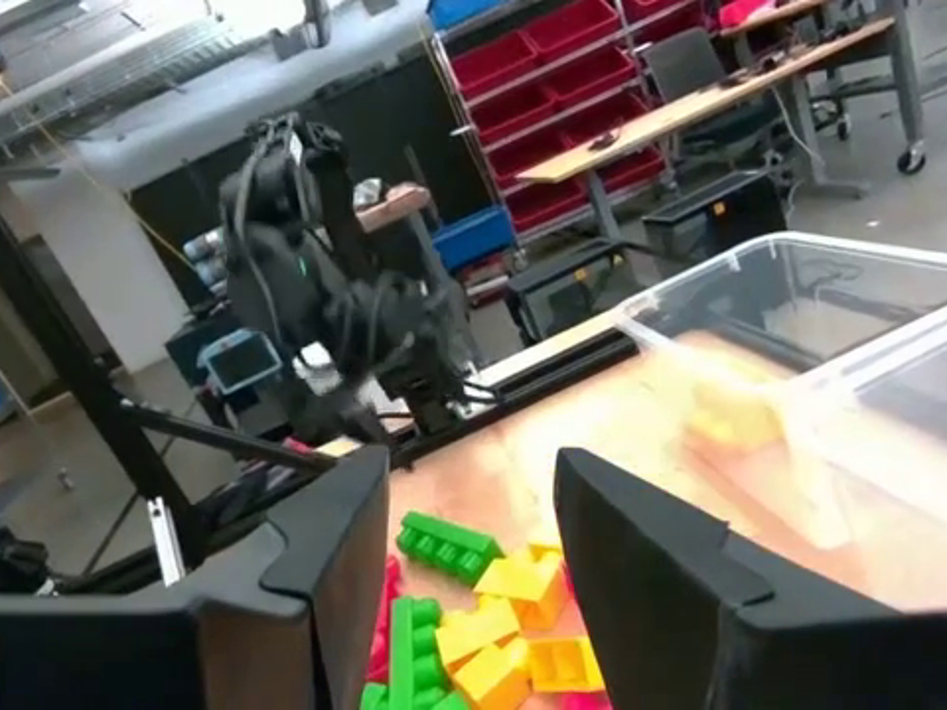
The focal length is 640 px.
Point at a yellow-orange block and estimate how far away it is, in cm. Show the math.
Location: (492, 677)
Opposite edges: (454, 676), (527, 672)
Span in pixels = √((527 - 454)² + (676 - 672)²) = 73 px
True span ≈ 5.1 cm
Depth = focal length · true span / span in pixels = 640 · 5.1 / 73 = 44.7 cm
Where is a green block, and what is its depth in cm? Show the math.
Location: (444, 545)
Opposite edges: (439, 568), (458, 525)
Span in pixels = √((458 - 439)² + (568 - 525)²) = 47 px
True span ≈ 4.4 cm
Depth = focal length · true span / span in pixels = 640 · 4.4 / 47 = 59.9 cm
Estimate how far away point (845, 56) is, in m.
3.203
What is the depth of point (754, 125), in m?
3.769
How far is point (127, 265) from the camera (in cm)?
510.5
